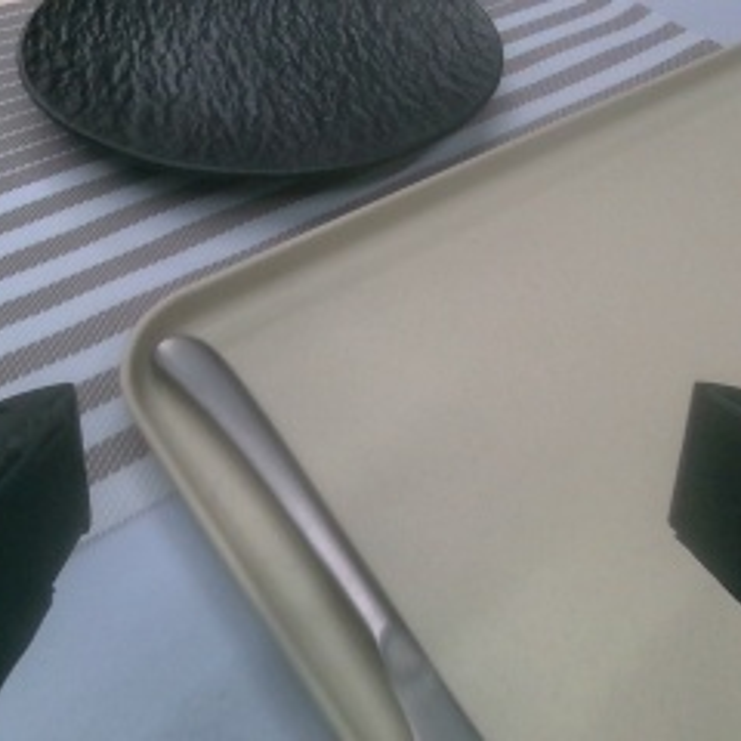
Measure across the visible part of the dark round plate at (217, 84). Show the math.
Real size ≈ 18.6 cm
Edges: (29, 87), (492, 87)
Apparent size = 492 - 29 = 463 px
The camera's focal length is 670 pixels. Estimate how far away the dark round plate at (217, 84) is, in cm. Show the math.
Distance = focal length × real size / apparent size = 670 × 18.6 / 463 = 26.9 cm
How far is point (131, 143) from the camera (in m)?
0.25
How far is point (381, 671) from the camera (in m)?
0.16
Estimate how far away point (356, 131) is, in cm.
27.0
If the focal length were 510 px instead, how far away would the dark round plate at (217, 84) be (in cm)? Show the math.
Distance = focal length × real size / apparent size = 510 × 18.6 / 463 = 20.5 cm
